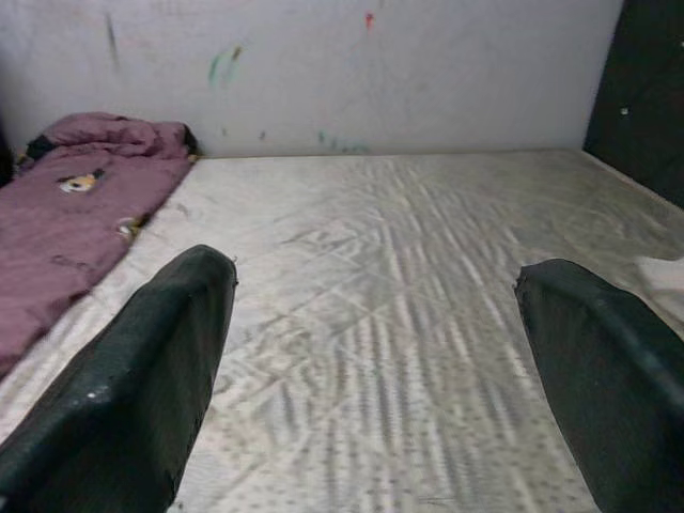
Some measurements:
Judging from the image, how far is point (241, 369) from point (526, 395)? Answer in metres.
0.395
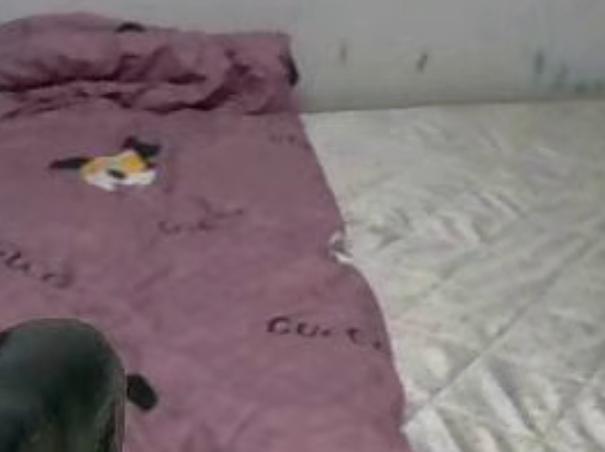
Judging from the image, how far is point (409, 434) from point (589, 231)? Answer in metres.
0.430
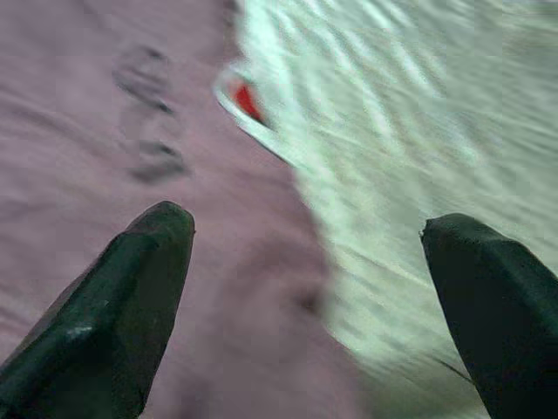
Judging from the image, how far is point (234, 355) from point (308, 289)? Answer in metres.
0.060
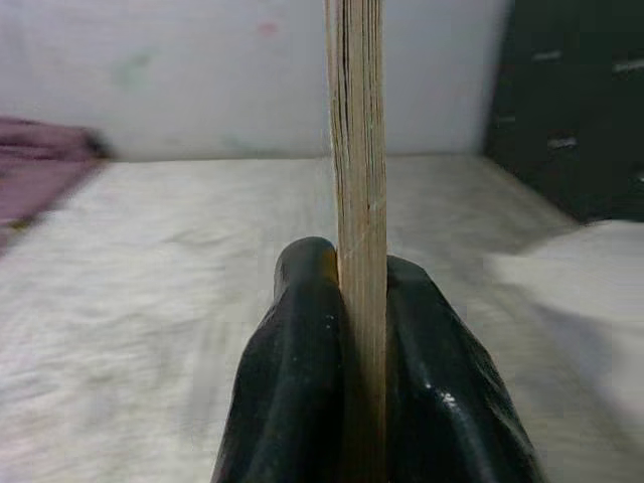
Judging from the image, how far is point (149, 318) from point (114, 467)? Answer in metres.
0.255
